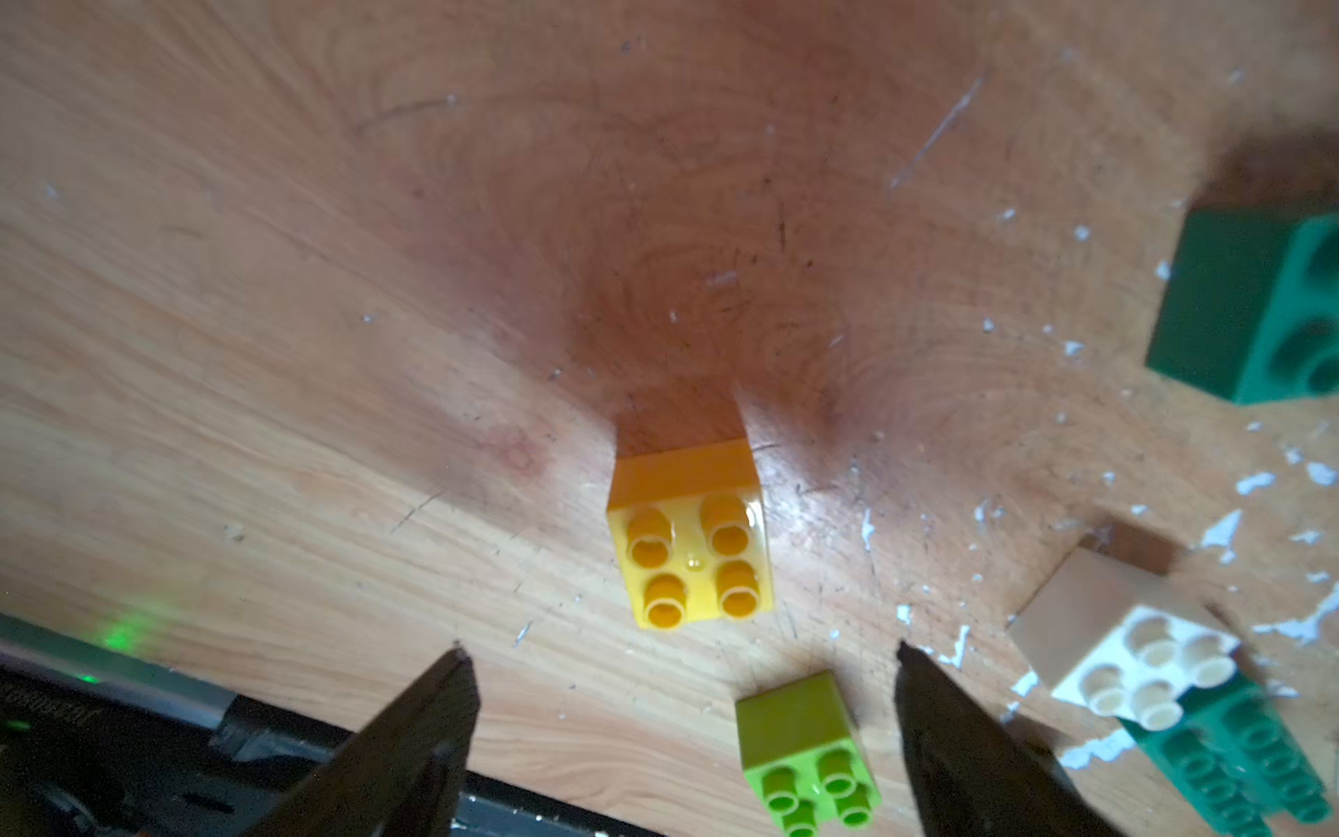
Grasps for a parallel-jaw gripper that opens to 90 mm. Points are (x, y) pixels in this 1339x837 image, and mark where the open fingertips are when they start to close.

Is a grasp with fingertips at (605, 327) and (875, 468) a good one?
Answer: No

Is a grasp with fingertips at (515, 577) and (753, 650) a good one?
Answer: No

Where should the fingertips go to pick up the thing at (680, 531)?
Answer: [[580, 536], [805, 497]]

